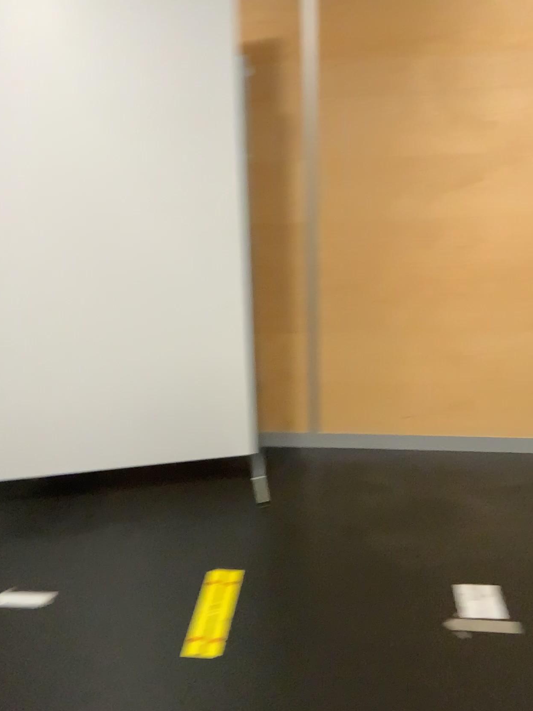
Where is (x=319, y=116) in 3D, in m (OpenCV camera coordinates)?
(0.22, -0.98, 2.77)

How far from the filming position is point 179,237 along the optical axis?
2.58 meters

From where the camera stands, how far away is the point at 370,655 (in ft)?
6.47

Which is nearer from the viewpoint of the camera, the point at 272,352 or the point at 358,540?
the point at 358,540

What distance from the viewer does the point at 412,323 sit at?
9.88 feet

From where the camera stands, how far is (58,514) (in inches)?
108

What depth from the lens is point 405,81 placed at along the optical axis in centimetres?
269

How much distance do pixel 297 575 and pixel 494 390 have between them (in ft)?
4.30

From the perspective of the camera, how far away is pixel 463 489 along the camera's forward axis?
2814 mm

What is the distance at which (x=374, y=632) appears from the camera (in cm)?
206

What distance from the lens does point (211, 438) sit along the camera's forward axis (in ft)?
9.47

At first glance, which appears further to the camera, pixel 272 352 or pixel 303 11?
pixel 272 352

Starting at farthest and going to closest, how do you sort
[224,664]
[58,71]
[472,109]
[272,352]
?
1. [272,352]
2. [472,109]
3. [58,71]
4. [224,664]

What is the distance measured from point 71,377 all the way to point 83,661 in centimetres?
109

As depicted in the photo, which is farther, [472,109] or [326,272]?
[326,272]

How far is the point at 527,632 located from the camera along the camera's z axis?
79.5 inches

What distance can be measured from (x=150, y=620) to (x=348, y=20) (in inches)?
90.6

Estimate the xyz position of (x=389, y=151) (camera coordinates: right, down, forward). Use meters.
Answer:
(0.51, -0.84, 2.79)

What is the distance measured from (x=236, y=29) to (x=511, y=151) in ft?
3.86

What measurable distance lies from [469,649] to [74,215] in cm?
194

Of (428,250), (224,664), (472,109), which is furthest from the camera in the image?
(428,250)

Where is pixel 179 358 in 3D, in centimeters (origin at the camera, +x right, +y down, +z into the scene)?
(-35, 1, 273)

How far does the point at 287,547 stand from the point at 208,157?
4.79 feet
